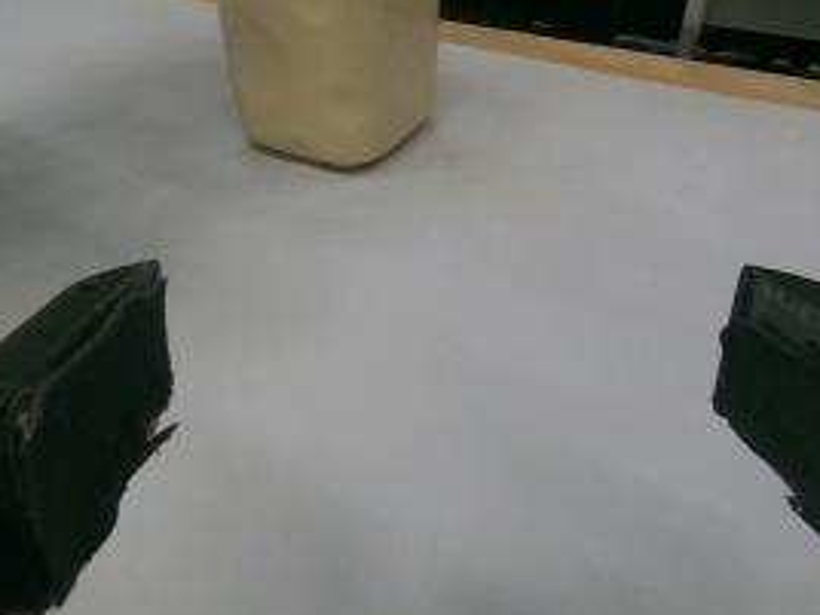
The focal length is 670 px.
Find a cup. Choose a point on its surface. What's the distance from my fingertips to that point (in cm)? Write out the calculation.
Where the fingertips would meet: pixel (427, 301), depth ~ 11.2 cm
Cup: pixel (328, 26), depth ~ 26.8 cm
Forward = object depth - fingertip depth = 26.8 - 11.2 = 15.6 cm
Right of the fingertips ~ -2.8 cm
Down from the fingertips ~ -10.2 cm
Distance = sqrt(forward**2 + right**2 + down**2) = sqrt(15.6**2 + (-2.8)**2 + (-10.2)**2) = 18.8 cm
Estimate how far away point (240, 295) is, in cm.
24.7
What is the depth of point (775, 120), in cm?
34.3
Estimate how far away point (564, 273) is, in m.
0.250
